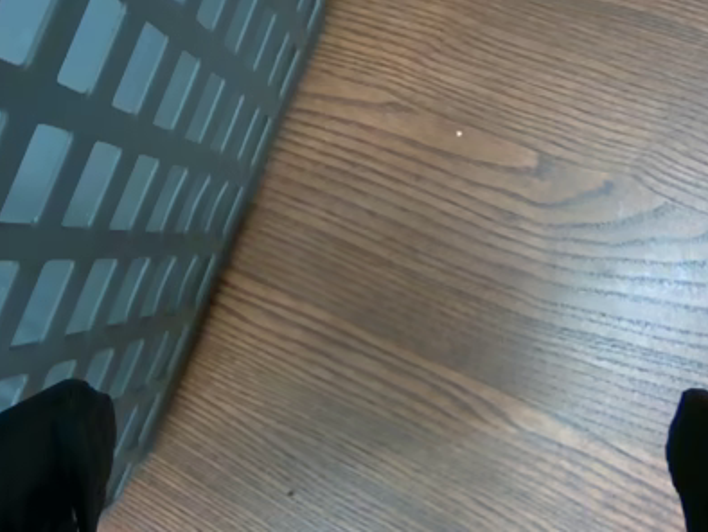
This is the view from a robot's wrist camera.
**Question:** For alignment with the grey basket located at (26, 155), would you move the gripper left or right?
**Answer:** left

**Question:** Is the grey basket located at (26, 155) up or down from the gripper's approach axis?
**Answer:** up

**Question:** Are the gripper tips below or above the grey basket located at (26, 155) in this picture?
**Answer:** below

